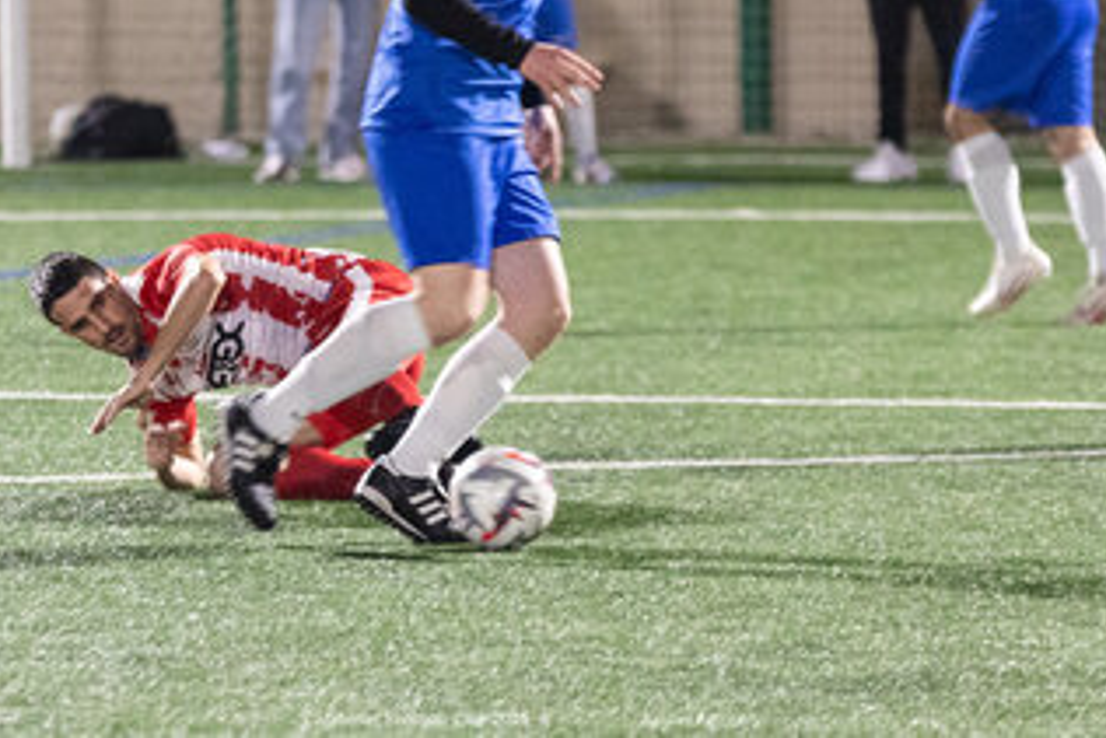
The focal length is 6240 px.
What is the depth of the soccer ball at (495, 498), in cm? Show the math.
Edges: (448, 498), (557, 498)
Real size ≈ 19.2 cm
Size in the image = 557 − 448 = 109 px
Distance from the camera = focal length × real size / size in the image = 6240 × 19.2 / 109 = 1099.2 cm
